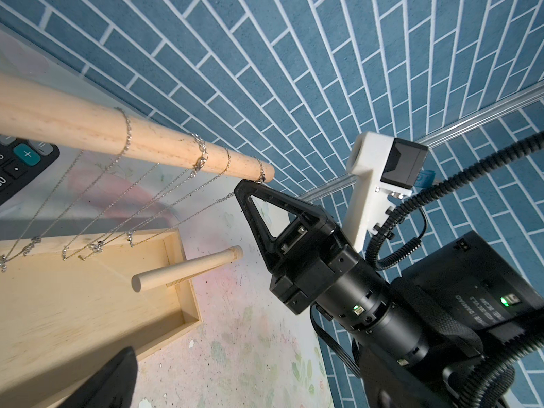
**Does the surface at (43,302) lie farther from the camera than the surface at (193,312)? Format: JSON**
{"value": false}

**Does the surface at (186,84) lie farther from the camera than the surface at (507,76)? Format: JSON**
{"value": false}

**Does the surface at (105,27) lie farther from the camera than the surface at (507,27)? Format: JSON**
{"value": false}

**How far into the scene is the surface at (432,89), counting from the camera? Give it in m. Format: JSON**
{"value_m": 0.610}

